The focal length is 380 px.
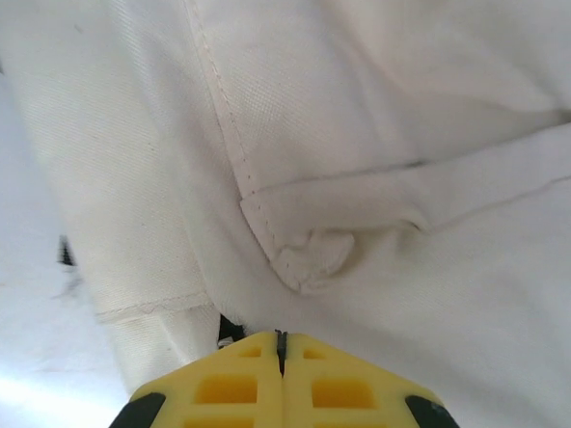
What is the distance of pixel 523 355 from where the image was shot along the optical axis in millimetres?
191

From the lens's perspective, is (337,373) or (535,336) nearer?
(337,373)

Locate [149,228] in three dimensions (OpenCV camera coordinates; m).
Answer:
(-0.048, 0.005, 0.134)

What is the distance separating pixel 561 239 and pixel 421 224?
0.087 m

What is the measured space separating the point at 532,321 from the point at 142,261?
0.631 feet

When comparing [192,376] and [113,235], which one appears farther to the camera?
[113,235]

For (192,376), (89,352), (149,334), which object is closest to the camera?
(192,376)

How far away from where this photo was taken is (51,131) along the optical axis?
134 millimetres

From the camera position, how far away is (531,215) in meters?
0.206

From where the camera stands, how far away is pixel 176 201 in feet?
0.439

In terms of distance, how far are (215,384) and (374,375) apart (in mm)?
30

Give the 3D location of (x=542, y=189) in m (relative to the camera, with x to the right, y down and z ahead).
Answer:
(0.141, -0.013, 0.208)

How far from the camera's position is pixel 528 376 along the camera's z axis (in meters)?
0.190

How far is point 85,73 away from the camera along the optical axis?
136 mm

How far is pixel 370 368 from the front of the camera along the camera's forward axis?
73 mm

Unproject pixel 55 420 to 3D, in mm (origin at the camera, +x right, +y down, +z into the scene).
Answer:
(-111, 100, 178)

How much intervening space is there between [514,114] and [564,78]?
0.100ft

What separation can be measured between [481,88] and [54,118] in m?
0.207

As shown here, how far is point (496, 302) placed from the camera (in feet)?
0.633

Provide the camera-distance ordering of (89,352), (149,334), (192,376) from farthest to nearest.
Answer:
(89,352)
(149,334)
(192,376)

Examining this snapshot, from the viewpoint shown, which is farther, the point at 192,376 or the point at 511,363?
the point at 511,363

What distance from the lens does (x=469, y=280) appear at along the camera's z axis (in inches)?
7.53

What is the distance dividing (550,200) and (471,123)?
2.37 inches
